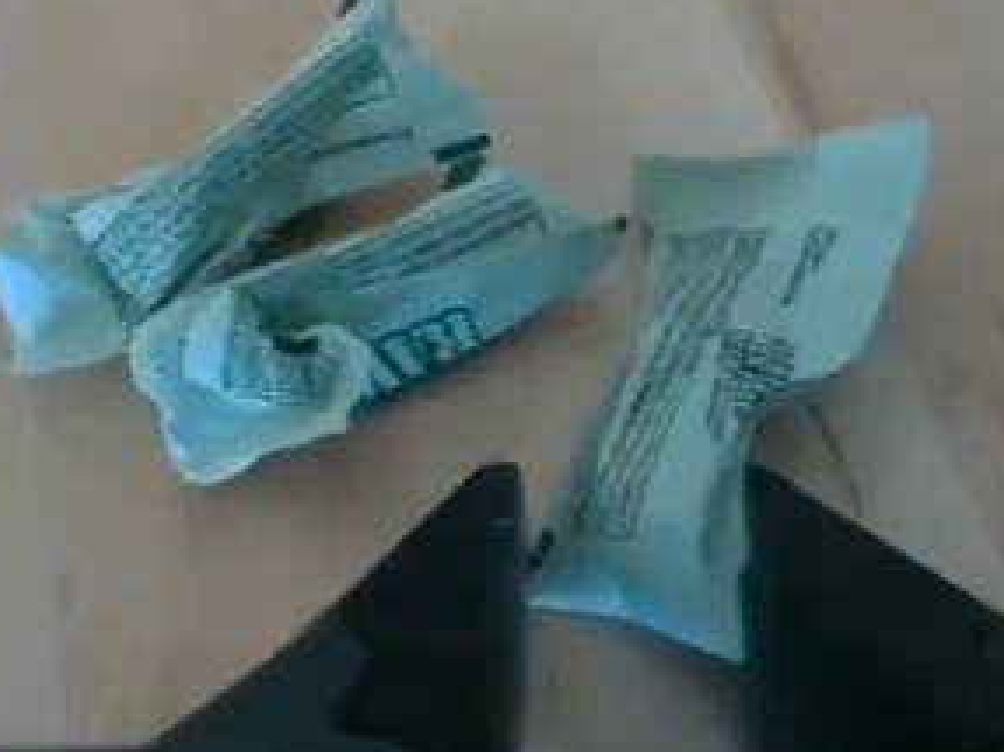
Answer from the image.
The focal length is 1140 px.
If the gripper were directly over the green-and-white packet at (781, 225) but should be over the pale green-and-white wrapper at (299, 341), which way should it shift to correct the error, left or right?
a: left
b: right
a
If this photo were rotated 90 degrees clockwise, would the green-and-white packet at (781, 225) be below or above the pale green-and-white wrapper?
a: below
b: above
a
